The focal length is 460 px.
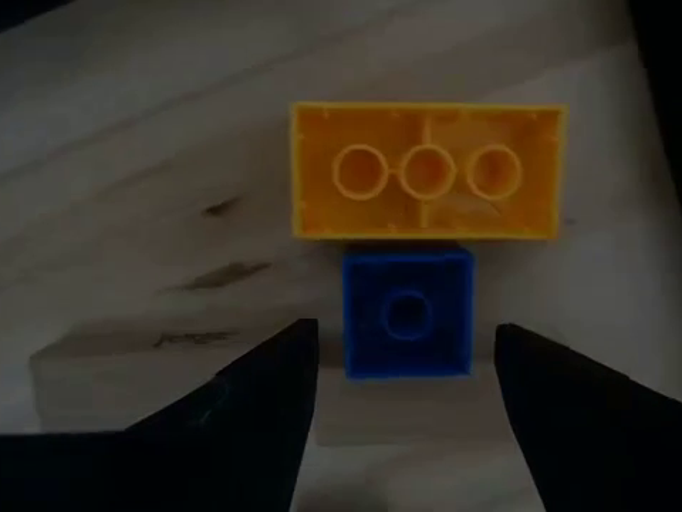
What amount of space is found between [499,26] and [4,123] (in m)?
0.140

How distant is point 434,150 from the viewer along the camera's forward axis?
110 mm

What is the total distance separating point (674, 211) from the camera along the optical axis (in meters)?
0.130

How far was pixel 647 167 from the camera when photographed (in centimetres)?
12.8

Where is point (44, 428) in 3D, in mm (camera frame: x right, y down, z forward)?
(-91, 53, 147)

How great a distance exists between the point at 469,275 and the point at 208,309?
0.256 feet

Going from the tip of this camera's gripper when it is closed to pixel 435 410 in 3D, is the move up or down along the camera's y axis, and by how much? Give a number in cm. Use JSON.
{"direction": "down", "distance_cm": 3.0}

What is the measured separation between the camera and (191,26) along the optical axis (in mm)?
127

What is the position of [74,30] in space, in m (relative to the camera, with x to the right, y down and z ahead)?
(-0.072, -0.061, 0.129)

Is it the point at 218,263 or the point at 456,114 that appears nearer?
the point at 456,114

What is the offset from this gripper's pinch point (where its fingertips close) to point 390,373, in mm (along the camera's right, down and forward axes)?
(-4, 12, 12)

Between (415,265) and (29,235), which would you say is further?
(29,235)

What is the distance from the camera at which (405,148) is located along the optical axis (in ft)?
0.365

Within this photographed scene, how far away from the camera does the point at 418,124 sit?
110 mm

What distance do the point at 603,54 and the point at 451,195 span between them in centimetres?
6.3

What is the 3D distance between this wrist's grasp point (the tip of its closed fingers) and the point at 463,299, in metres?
0.018

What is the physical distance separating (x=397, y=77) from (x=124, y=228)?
0.090 metres

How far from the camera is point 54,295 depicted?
0.468 ft

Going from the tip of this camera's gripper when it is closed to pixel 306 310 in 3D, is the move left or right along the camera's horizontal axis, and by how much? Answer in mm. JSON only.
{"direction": "left", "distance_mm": 28}

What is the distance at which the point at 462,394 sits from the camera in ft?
0.471

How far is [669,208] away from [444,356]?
0.081 m

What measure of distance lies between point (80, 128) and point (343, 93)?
7.5 cm

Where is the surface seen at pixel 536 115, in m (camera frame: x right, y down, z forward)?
(0.047, -0.033, 0.107)

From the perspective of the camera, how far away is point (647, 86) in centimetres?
12.4
